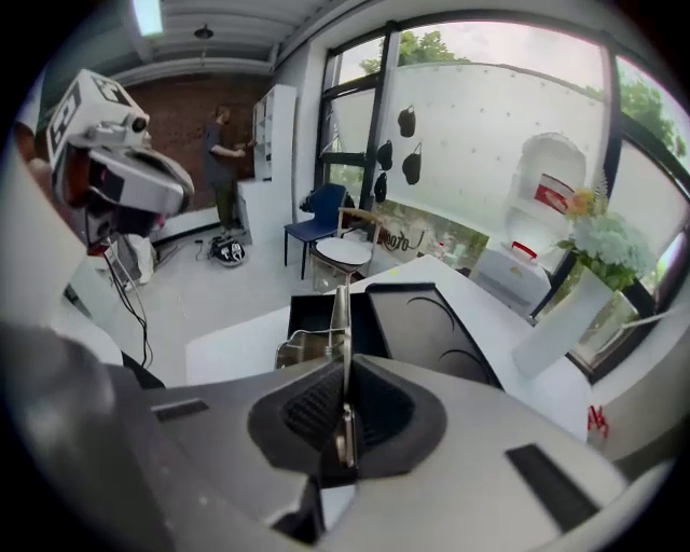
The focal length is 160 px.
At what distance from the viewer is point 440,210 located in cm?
114.4

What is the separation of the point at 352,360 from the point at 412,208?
1472 millimetres

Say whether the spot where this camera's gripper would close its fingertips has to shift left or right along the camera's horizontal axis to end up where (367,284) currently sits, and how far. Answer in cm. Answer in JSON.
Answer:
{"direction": "right", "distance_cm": 5.0}

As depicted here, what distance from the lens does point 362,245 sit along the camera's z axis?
1389mm

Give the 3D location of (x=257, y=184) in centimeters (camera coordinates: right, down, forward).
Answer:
(-105.8, -101.4, 158.1)

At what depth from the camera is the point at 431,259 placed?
21.23 inches

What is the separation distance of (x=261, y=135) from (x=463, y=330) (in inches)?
113.11

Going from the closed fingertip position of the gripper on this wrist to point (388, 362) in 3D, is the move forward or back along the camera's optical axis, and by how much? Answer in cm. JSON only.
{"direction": "back", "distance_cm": 1.9}

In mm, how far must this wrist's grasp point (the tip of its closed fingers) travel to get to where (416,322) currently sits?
158

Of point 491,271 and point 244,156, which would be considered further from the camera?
point 244,156

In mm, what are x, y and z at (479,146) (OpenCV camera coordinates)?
(880, -861, 745)

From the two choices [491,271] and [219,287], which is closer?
[491,271]

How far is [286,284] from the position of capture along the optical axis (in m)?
1.497

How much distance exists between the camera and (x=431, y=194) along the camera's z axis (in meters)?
1.142

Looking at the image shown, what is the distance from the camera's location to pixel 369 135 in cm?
122.4

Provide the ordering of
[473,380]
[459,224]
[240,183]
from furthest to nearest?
[240,183] → [459,224] → [473,380]

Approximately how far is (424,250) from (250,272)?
1655 millimetres

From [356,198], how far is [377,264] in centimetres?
89.6

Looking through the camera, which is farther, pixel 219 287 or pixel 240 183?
pixel 240 183

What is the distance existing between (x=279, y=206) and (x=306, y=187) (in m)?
0.454

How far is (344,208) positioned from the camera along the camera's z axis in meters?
1.230

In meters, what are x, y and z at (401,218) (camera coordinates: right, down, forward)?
(0.489, -0.511, 1.431)

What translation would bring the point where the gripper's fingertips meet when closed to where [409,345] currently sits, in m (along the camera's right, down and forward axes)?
(0.084, 0.040, 0.084)

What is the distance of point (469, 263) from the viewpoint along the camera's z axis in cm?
111.8

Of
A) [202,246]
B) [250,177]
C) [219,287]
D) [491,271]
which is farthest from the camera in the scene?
[250,177]

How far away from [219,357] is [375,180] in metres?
1.680

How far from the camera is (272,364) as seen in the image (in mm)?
208
